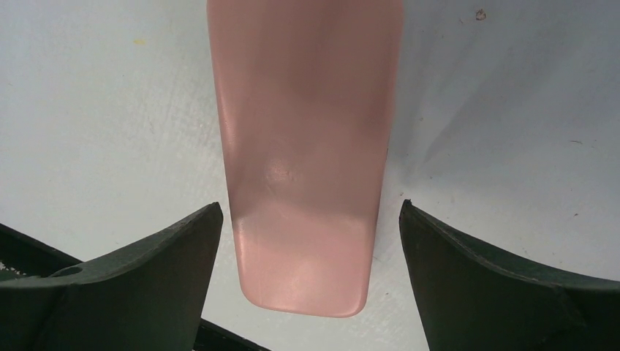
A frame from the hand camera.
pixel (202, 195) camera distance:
183 mm
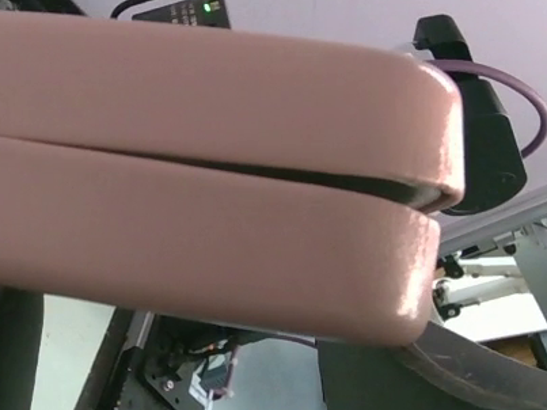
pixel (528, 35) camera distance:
782 mm
